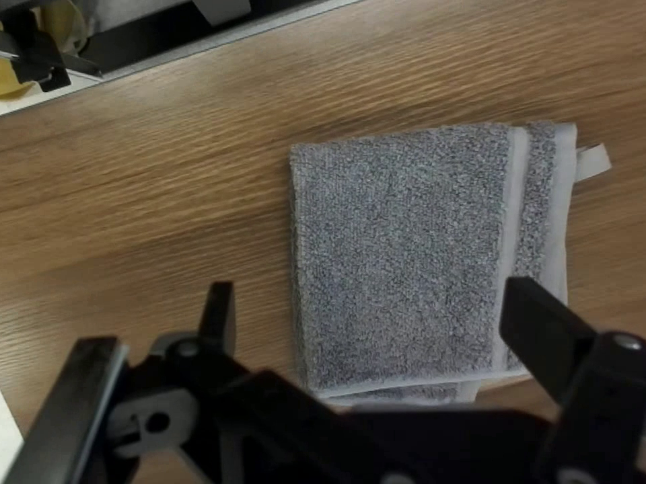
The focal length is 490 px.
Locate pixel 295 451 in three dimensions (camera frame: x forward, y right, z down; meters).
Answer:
(0.077, -0.004, 0.033)

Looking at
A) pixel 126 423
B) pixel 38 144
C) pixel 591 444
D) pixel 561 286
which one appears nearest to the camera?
pixel 591 444

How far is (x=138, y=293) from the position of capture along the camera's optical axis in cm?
35.4

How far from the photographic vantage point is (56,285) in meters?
0.347

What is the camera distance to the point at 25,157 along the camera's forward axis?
32.5cm

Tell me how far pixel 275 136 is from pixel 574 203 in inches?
8.49

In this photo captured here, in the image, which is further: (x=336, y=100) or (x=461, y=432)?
(x=336, y=100)

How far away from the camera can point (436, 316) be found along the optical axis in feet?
1.177

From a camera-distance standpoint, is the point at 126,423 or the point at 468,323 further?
the point at 468,323

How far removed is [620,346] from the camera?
11.8 centimetres

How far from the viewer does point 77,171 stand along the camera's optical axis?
1.082 ft

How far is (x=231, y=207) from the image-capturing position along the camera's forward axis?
0.345 meters

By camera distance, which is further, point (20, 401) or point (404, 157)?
point (20, 401)

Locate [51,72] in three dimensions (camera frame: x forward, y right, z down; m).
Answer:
(0.377, -0.214, -0.134)

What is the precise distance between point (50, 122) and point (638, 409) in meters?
0.350

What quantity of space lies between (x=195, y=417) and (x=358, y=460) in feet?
0.177

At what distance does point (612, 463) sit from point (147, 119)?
1.050ft

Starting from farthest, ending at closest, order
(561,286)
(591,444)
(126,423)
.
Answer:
(561,286), (126,423), (591,444)

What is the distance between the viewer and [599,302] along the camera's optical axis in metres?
0.382

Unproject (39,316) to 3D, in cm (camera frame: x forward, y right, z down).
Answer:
(35.2, -21.0, 5.5)

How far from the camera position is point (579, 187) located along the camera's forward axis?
14.14 inches

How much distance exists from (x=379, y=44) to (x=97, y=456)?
30.4 centimetres

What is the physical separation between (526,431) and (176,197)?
11.51 inches
